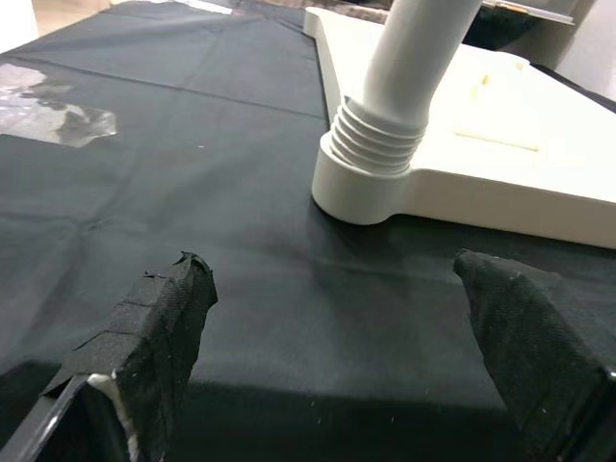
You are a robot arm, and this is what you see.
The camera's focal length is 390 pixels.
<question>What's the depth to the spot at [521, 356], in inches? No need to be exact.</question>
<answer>About 3 inches</answer>
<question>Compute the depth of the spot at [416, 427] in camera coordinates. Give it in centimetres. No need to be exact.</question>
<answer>About 14 centimetres</answer>
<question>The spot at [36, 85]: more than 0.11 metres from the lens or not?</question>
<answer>Yes</answer>
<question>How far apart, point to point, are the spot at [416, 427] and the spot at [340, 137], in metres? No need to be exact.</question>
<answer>About 0.14 metres</answer>
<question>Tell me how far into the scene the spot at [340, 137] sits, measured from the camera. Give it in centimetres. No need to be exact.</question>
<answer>About 20 centimetres</answer>
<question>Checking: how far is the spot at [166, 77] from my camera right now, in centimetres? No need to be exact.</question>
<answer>About 33 centimetres</answer>
